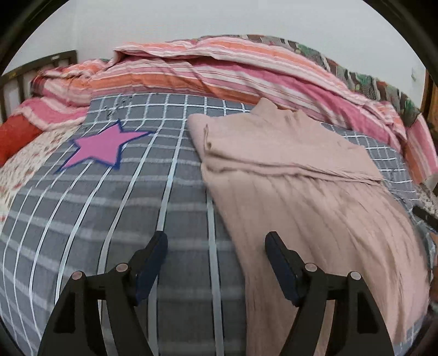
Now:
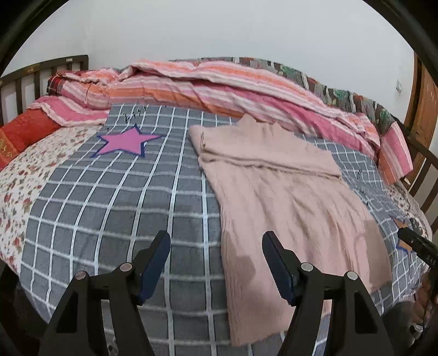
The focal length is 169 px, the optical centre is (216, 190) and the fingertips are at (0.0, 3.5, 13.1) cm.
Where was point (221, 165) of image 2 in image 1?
[239, 177]
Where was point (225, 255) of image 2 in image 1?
out of view
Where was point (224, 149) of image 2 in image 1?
[241, 150]
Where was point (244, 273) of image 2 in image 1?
out of view
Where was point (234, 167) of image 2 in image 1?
[260, 180]
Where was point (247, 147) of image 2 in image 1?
[273, 144]
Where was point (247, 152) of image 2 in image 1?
[275, 154]
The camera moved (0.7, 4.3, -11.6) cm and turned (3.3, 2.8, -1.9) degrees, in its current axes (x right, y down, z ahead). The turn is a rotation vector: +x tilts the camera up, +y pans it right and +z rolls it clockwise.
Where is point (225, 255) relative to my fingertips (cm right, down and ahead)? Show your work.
Same point in image 1: out of view, so can't triangulate
Depth ≈ 17.0 cm
Right of the camera ≈ 0.9 cm
Down from the camera ≈ 6.9 cm
From the fingertips = (right, down, depth) - fingertips = (0.9, 6.9, 17.0) - (0.0, 3.5, 13.1) = (0.9, 3.4, 3.9) cm
If I closed now, would that point be between the fingertips? no
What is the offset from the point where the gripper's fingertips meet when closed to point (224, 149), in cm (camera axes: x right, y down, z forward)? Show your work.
Same point in image 1: (241, 150)
Lens distortion: too large to triangulate
Depth ≈ 31.8 cm
Right of the camera ≈ 1.6 cm
Down from the camera ≈ -7.9 cm
From the fingertips = (right, down, depth) - fingertips = (1.6, -7.9, 31.8) - (0.0, 3.5, 13.1) = (1.6, -11.4, 18.7) cm
If I closed now, would that point be between the fingertips? no
